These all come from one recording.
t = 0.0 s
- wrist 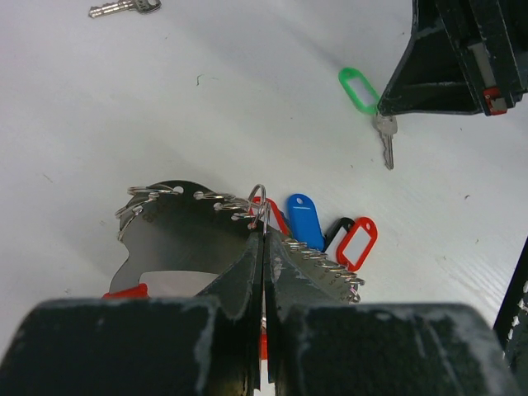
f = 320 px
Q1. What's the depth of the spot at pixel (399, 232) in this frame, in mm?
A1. 256

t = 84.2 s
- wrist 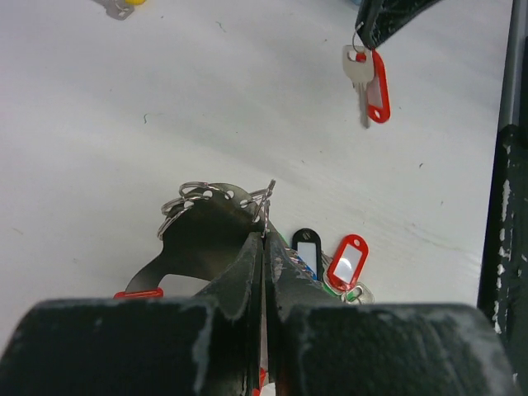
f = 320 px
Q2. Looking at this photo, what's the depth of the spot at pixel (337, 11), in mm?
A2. 372

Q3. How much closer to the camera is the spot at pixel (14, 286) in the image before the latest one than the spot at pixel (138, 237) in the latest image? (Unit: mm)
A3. 46

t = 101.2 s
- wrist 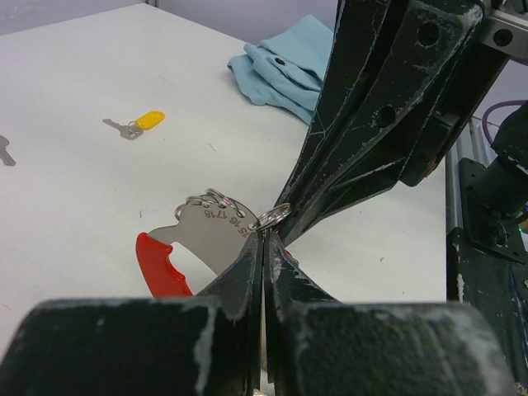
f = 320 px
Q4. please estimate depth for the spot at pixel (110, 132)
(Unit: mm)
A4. 387

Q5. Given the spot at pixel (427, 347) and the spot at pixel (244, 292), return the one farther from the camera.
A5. spot at pixel (244, 292)

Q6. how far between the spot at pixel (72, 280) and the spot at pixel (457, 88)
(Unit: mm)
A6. 287

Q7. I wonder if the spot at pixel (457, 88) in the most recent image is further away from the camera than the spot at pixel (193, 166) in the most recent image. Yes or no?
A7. No

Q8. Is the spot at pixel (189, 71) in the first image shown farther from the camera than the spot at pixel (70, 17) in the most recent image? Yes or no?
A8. No

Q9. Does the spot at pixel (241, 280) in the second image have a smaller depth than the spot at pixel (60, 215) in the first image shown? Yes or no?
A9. Yes

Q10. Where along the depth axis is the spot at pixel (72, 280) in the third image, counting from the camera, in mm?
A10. 251

